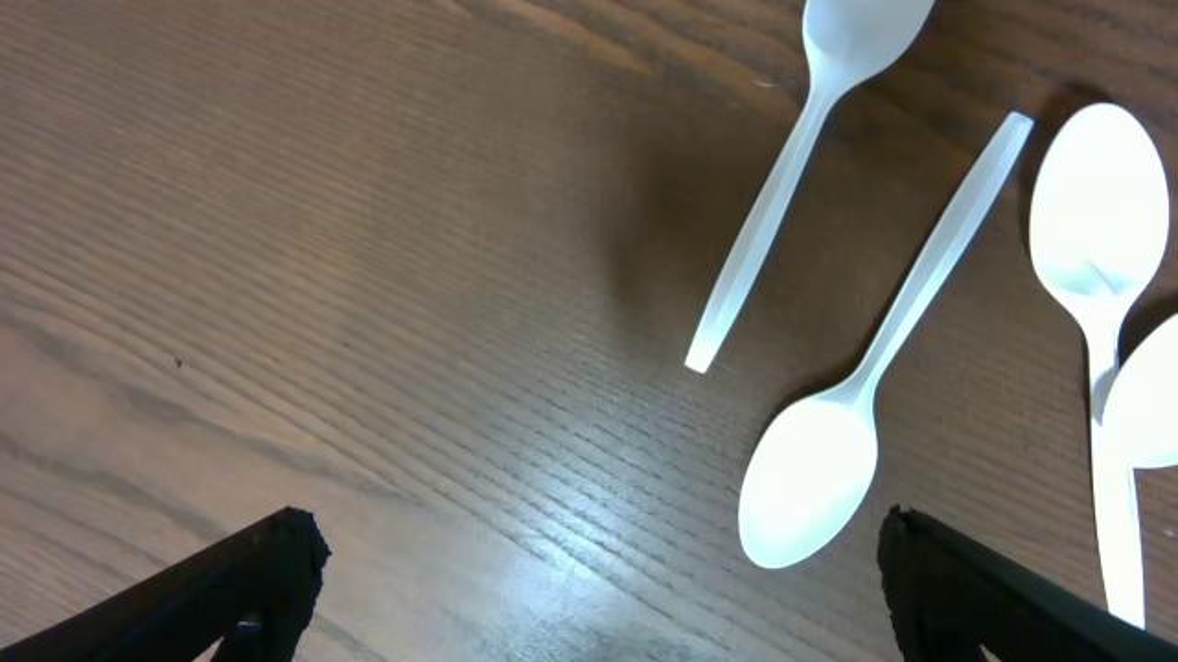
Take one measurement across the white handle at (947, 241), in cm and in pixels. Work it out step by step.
Physical size ≈ 10.1 cm
Endpoints: (859, 388), (1022, 117)
Apparent size = √((1022 - 859)² + (388 - 117)²) = 316 px
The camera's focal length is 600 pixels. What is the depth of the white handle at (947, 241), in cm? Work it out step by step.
Distance = focal length × physical size / apparent size = 600 × 10.1 / 316 = 19.2 cm
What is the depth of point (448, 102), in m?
0.226
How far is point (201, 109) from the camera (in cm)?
24.5
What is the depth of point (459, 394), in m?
0.228
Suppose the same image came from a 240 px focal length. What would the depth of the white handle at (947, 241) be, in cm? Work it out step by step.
Distance = focal length × physical size / apparent size = 240 × 10.1 / 316 = 7.7 cm
